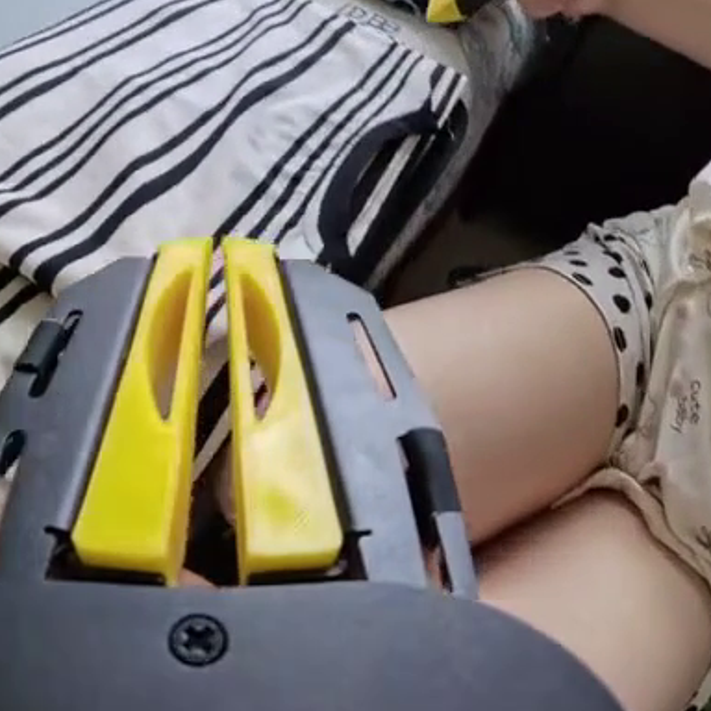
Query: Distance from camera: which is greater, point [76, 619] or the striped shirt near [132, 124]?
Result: The striped shirt near [132, 124].
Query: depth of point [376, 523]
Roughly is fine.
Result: 7 centimeters.
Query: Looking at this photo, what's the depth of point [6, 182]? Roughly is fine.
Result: 32 centimeters.
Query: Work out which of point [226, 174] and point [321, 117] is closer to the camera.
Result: Point [226, 174].
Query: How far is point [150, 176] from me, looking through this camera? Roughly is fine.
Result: 37 centimeters.
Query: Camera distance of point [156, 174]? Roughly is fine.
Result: 37 centimeters.
